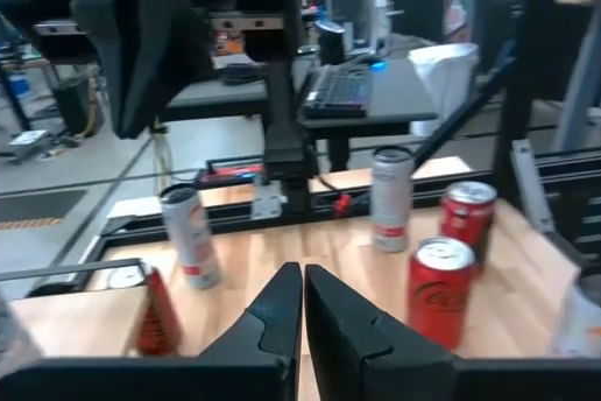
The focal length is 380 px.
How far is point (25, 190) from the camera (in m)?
3.056
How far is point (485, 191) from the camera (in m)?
0.482
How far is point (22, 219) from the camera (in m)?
2.655
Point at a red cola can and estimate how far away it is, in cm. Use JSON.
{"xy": [442, 262], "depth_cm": 37.9}
